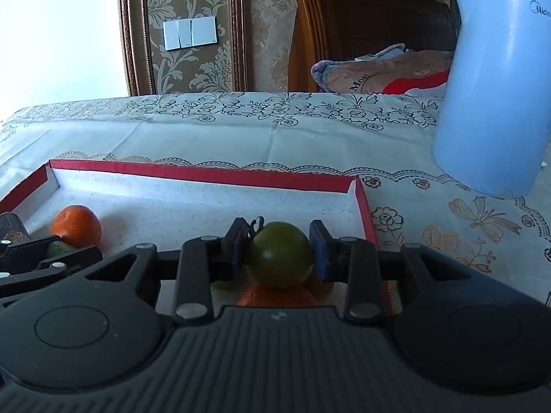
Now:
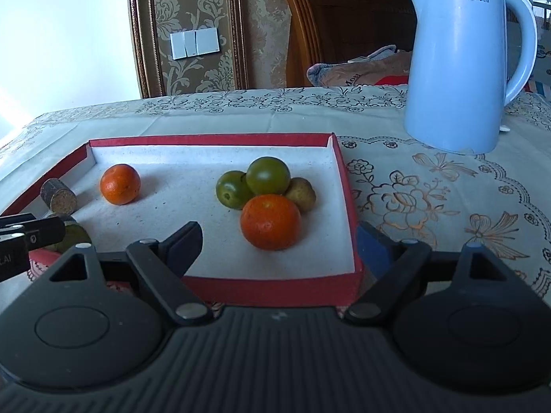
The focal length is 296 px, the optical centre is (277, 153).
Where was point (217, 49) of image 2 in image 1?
[214, 40]
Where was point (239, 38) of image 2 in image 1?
[239, 28]
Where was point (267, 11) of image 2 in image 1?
[271, 1]
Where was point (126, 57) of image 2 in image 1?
[114, 46]
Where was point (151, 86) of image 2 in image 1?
[140, 79]
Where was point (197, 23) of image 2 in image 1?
[193, 11]
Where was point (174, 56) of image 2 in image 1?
[167, 46]
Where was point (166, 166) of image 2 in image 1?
[137, 201]
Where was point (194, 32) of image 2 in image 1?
[190, 21]
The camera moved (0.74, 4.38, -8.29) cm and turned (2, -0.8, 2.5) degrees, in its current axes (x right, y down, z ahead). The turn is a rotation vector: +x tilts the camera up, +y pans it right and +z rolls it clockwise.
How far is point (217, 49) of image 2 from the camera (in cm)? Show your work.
Same point in image 1: (214, 40)
Lens distortion: too large to triangulate
Depth ≈ 98.4 cm
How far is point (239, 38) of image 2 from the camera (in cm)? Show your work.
Same point in image 1: (239, 28)
Lens distortion: too large to triangulate
Depth ≈ 103.2 cm
